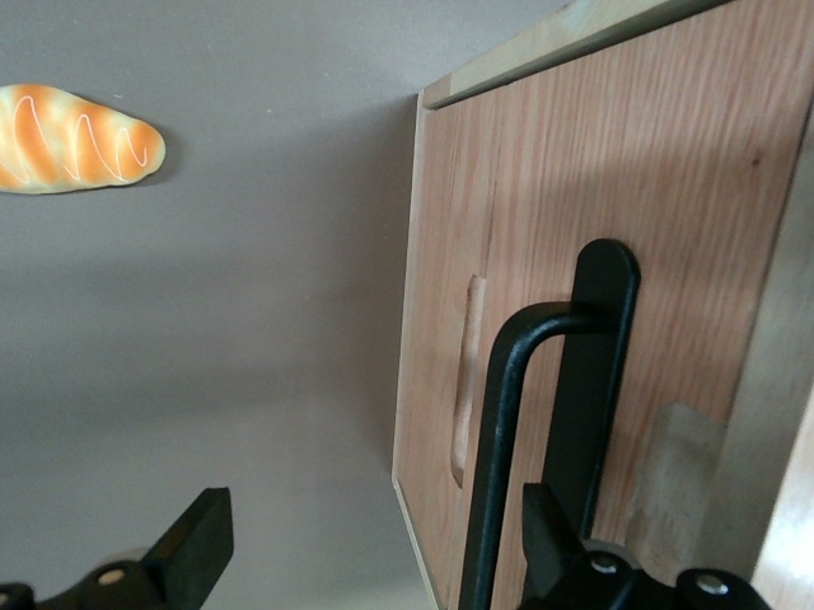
The gripper needs to line up with the small orange bread roll; what side-to-side move does that take (millimeters)? Use a full sentence.
Answer: To be in line with the small orange bread roll, the fingertips should slide 198 mm to the left.
Please give the horizontal and the vertical move that line up the jaws with the slim black bar handle. Measure in millimeters. Use a full sentence.
Answer: The planar move that aligns the end effector with the slim black bar handle is 67 mm to the right and 51 mm up.
wrist view, how much up or down to line the jaws with the small orange bread roll (millimeters)? Use a full sentence.
Answer: The up/down move of the end effector in its own frame that lines it up with the small orange bread roll is 131 mm up.
